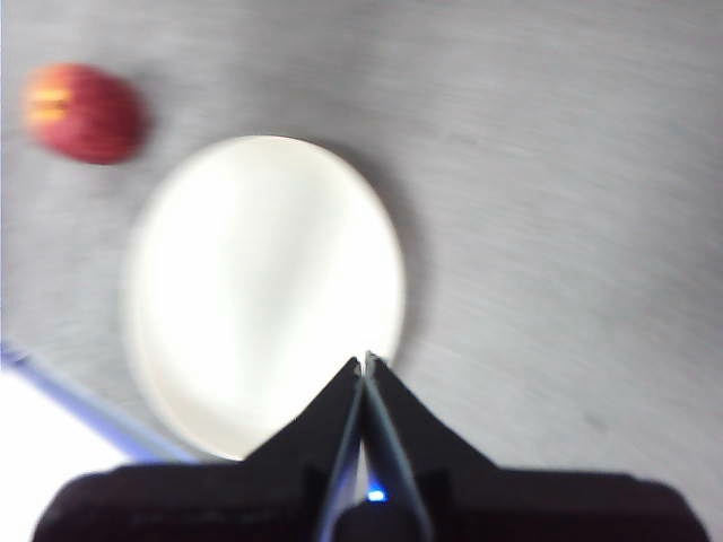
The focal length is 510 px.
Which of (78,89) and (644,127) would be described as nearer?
(644,127)

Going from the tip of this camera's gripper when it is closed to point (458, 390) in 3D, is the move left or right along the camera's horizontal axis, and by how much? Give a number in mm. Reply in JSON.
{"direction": "right", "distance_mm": 49}

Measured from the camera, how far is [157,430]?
1.205 ft

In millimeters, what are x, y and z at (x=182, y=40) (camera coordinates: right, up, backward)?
(-147, 180, -401)

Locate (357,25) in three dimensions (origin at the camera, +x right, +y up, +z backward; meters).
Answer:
(-0.009, 0.162, -0.339)

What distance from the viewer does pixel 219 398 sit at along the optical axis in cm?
33.7

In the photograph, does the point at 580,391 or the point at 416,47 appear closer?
the point at 580,391

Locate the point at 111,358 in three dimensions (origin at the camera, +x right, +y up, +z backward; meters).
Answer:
(-0.199, -0.068, -0.392)

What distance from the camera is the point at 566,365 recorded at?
0.263 m

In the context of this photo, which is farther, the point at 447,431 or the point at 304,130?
the point at 304,130

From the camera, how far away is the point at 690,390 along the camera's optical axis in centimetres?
24.1

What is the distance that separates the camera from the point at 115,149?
38.4 centimetres

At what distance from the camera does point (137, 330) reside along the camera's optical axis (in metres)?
0.357

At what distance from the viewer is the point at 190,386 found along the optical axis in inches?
13.49

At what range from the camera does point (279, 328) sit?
1.088 feet

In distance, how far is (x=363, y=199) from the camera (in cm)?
30.8

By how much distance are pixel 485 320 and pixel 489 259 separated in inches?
1.35

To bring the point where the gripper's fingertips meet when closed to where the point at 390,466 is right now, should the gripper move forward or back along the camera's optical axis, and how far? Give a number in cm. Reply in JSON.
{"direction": "back", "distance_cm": 4.2}

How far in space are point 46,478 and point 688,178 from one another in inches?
19.44

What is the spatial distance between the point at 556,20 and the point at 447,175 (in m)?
0.103

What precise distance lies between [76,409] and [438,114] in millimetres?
357

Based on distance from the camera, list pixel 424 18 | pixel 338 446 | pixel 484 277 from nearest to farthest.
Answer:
1. pixel 338 446
2. pixel 484 277
3. pixel 424 18

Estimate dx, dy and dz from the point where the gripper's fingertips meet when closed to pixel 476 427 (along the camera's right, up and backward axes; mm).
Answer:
(58, -60, -144)

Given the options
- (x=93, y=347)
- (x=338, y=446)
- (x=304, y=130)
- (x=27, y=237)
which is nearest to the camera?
(x=338, y=446)

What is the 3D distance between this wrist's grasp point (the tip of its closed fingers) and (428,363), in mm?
166

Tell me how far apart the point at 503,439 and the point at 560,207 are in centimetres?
12.8

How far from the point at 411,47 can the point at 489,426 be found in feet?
0.760
